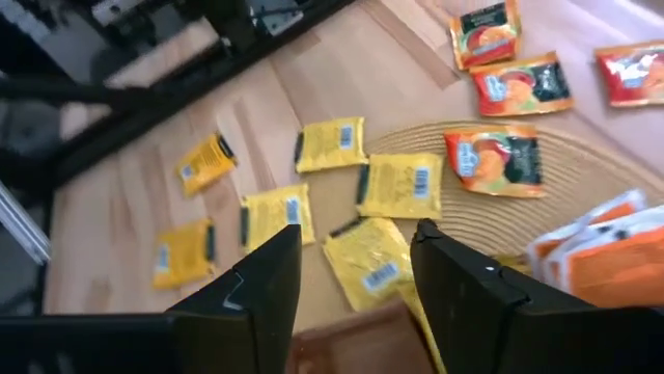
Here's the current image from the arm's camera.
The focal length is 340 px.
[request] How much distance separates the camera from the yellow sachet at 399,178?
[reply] Around 0.307 m.
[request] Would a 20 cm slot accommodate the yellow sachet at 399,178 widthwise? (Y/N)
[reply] Y
